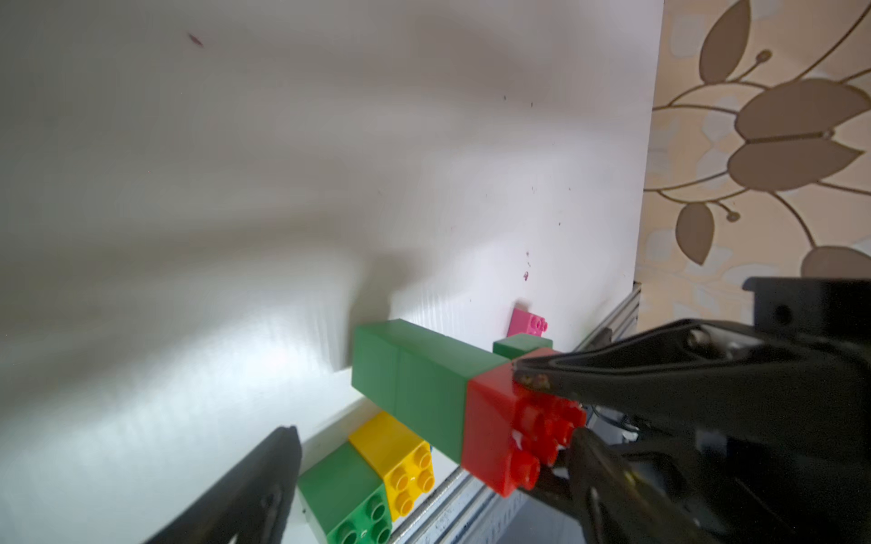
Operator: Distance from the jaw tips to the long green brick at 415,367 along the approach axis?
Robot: 4.1 centimetres.
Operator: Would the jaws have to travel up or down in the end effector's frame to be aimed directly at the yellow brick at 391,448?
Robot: Down.
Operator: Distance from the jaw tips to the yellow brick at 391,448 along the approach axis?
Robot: 4.5 centimetres.
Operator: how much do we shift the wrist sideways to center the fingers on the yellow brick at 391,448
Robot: Left: 2.3 centimetres.
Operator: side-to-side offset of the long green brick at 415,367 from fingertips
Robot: Left: 0.8 centimetres.
